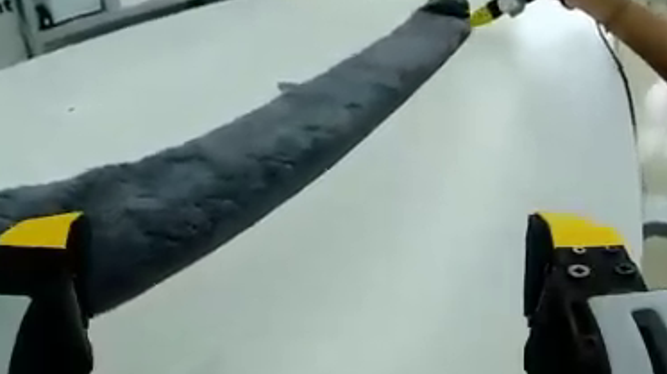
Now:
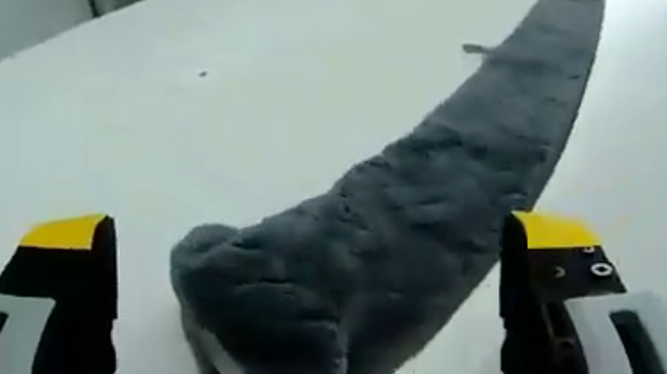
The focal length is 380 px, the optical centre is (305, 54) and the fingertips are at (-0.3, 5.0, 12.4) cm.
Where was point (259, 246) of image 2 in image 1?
[7, 197]
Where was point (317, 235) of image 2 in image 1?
[47, 199]
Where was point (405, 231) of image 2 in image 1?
[118, 213]
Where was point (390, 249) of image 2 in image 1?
[98, 221]
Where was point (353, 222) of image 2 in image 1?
[78, 197]
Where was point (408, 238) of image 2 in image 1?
[118, 219]
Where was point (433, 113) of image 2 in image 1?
[205, 134]
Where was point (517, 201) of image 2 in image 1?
[228, 205]
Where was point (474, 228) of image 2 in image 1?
[171, 221]
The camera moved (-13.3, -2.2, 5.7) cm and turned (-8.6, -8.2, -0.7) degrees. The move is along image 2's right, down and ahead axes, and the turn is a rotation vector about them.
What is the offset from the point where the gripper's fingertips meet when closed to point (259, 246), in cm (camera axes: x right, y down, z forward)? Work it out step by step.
Same point in image 1: (7, 197)
Lens distortion: too large to triangulate
Depth ≈ 14.1 cm
Right of the camera ≈ -1.9 cm
Down from the camera ≈ 7.9 cm
From the fingertips = (right, down, depth) - fingertips = (-1.9, 7.9, 14.1) - (-0.3, 5.0, 12.4) = (-1.6, 2.9, 1.7) cm
Would closing now pinch that exact spot? no
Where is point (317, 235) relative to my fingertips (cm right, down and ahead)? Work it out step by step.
Same point in image 1: (47, 199)
Lens distortion: too large to triangulate
Depth ≈ 15.1 cm
Right of the camera ≈ 0.5 cm
Down from the camera ≈ 7.8 cm
From the fingertips = (right, down, depth) - fingertips = (0.5, 7.8, 15.1) - (-0.3, 5.0, 12.4) = (0.8, 2.8, 2.7) cm
Would closing now pinch that exact spot? no
